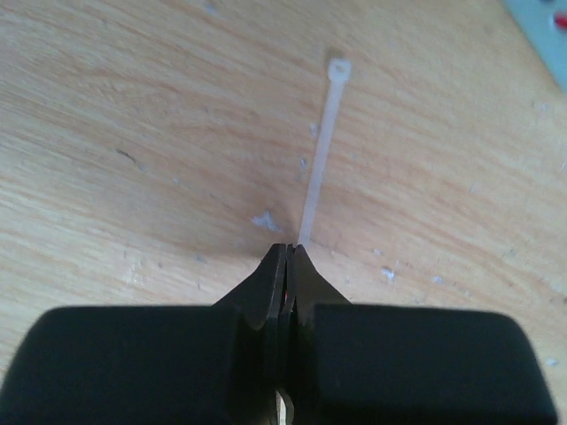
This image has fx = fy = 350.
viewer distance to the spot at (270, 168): 14.4 cm.
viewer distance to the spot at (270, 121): 13.9 cm.
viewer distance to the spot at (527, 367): 3.0 cm.
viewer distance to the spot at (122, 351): 3.1 cm.
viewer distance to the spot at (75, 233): 13.7 cm.
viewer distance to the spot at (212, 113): 13.4 cm.
